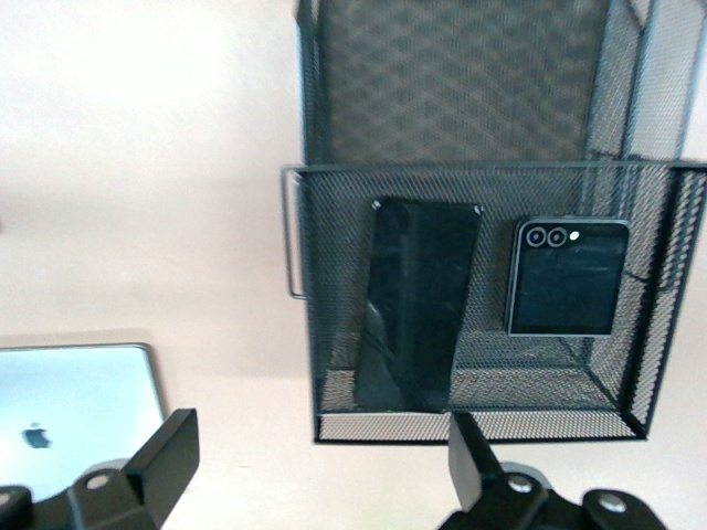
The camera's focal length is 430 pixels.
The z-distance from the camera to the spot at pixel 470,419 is 13.9 cm.
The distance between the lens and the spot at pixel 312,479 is 51.9 cm.
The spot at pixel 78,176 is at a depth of 40.5 cm.
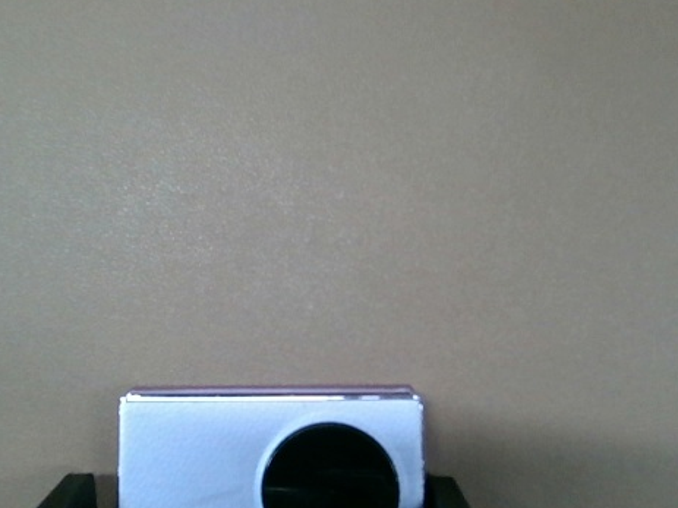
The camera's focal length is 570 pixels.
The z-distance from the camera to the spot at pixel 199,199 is 15.7 cm.
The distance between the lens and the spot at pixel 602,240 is 15.7 cm.
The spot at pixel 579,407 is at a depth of 14.9 cm.
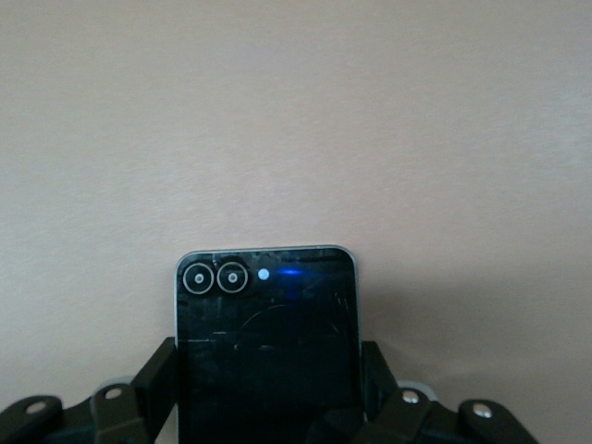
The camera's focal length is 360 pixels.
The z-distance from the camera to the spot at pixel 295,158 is 15.9 cm.
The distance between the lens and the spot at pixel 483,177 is 15.4 cm.
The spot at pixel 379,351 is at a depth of 13.8 cm.
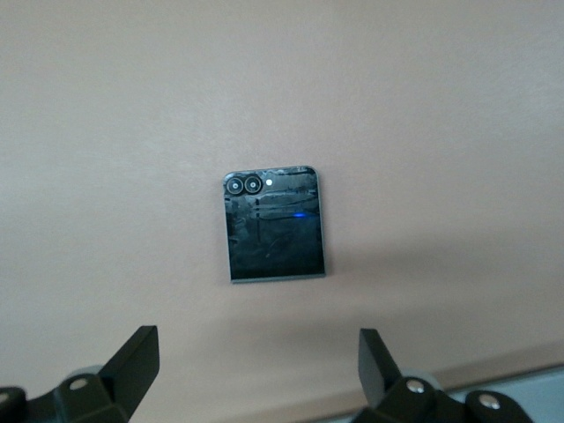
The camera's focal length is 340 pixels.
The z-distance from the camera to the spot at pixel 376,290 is 25.9 cm.
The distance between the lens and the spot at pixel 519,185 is 25.2 cm.
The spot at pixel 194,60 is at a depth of 26.3 cm.
